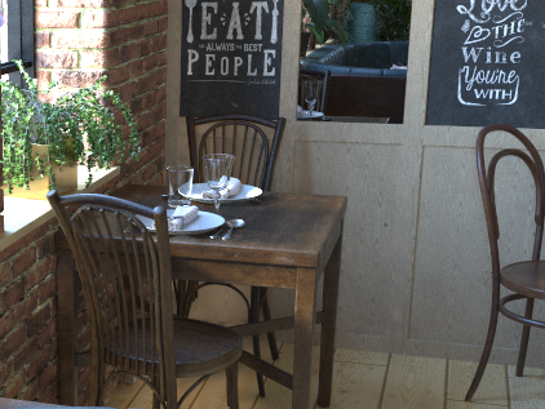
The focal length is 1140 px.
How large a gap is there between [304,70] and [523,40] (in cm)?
75

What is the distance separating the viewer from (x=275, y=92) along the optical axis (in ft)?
14.4

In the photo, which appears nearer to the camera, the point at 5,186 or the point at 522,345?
the point at 5,186

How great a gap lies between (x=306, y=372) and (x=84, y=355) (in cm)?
66

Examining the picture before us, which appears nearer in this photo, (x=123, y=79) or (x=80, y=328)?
(x=80, y=328)

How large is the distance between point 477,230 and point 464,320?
0.35m

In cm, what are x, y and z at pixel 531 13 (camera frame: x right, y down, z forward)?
(86, -65, 421)

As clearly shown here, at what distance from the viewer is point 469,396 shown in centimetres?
408

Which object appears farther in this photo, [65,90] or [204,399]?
[204,399]

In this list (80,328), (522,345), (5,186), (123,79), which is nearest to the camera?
(5,186)

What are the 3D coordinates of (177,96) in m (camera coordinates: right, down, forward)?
(-0.37, -0.42, 4.44)

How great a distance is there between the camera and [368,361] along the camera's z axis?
4.42 meters

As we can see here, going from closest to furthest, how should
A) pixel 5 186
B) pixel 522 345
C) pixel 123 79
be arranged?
pixel 5 186
pixel 123 79
pixel 522 345

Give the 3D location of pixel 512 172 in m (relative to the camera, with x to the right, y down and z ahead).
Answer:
(0.83, -0.11, 4.33)

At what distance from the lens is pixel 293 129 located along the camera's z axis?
4401 millimetres

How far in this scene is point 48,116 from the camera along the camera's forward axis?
313cm

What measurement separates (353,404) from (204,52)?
1427mm

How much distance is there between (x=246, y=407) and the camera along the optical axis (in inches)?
154

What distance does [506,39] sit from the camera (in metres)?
4.24

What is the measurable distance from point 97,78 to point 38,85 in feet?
0.68

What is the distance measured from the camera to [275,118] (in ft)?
14.5

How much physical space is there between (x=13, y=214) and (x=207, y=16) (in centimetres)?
160

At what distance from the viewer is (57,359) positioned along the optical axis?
3.32m
